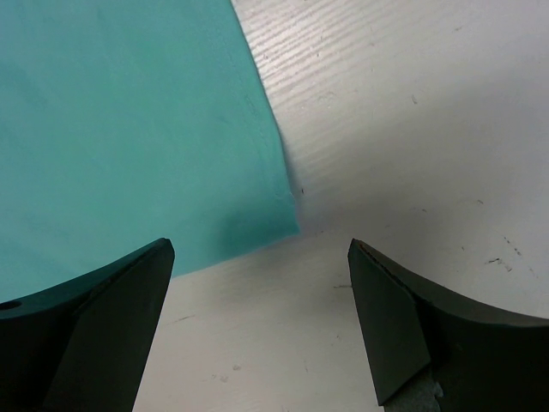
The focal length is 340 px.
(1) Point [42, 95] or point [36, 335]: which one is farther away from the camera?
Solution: Point [42, 95]
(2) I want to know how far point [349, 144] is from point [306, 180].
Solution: 3.1 centimeters
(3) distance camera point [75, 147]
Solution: 20.4 centimeters
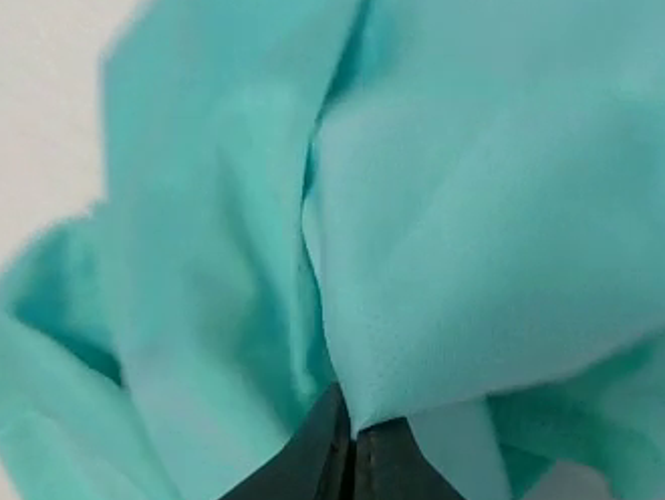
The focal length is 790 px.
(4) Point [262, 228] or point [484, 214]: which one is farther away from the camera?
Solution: Point [262, 228]
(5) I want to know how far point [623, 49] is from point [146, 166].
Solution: 17.1 centimeters
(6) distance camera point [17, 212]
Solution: 34.3 centimeters
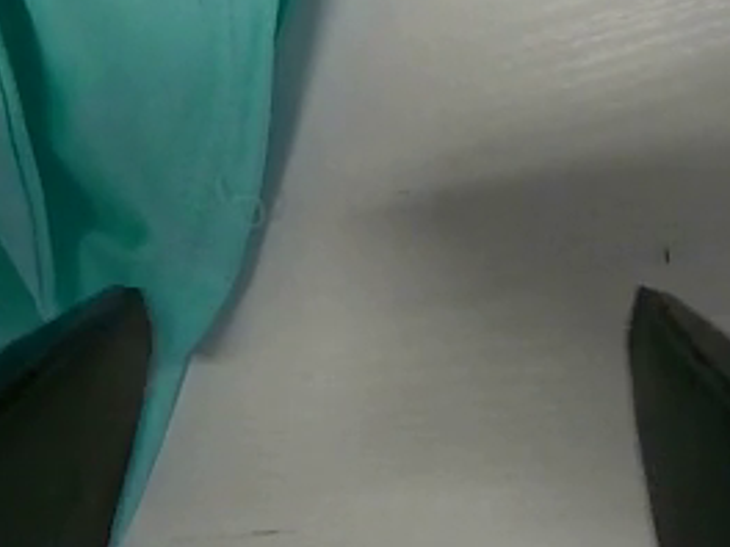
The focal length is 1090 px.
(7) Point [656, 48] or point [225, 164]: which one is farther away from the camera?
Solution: Point [225, 164]
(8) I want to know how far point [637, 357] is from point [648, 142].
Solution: 5.5 centimeters
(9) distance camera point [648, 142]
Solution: 18.3 centimeters
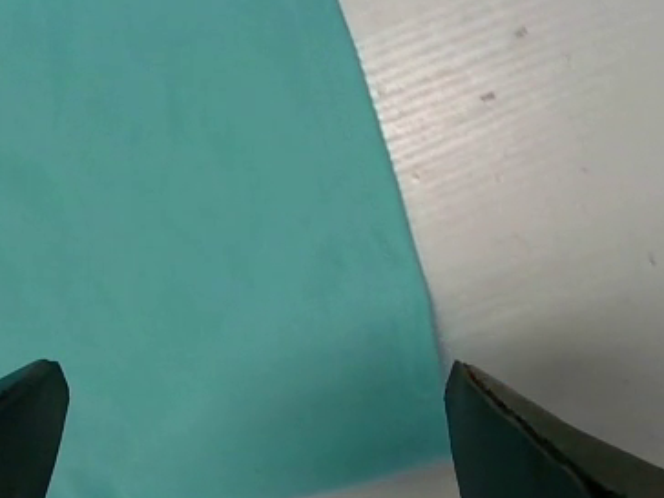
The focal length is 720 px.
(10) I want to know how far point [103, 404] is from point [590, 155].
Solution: 19.7 centimeters
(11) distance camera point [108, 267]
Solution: 26.8 centimeters
